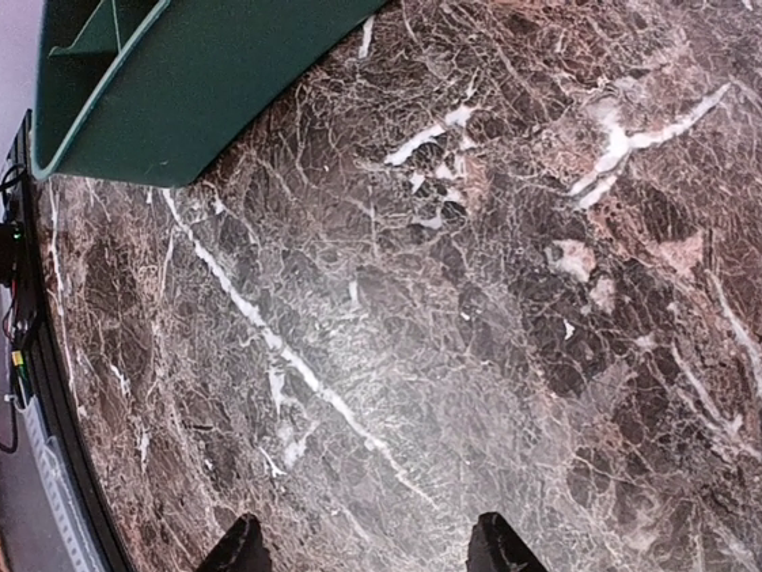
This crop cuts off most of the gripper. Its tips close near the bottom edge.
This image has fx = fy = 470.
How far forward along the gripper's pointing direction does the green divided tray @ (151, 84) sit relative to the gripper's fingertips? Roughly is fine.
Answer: 12 cm
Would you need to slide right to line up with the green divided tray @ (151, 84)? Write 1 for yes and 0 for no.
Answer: 0
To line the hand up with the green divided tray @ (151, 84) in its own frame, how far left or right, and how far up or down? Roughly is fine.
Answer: left 9 cm, up 11 cm
